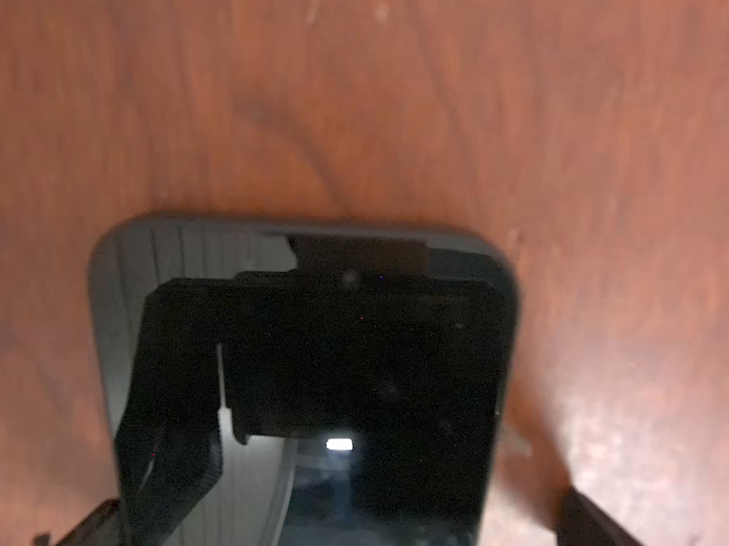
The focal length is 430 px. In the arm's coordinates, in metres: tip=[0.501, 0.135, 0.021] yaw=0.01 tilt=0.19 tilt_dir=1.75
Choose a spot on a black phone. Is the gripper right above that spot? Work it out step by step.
Black phone: at (305, 333)
Spot straight below the gripper: (347, 508)
Offset right in the picture ≈ -0.008 m
Offset up in the picture ≈ 0.041 m
Picture right, in the arm's axes = (cos(yaw), sin(yaw)) = (cos(0.01), sin(0.01)) = (1.000, 0.010)
Picture up, in the arm's axes = (-sin(yaw), cos(yaw)) = (-0.010, 1.000)
Move = offset right × picture right + offset up × picture up = -0.008 × (1.000, 0.010) + 0.041 × (-0.010, 1.000) = (-0.008, 0.041) m
New position = tip + move = (0.501, 0.135) + (-0.008, 0.041) = (0.493, 0.176) m
Distance to move = √((-0.008)² + 0.041²) = 0.042 m
Lined up (within 0.02 m)? 0.042 ≥ 0.02, so no
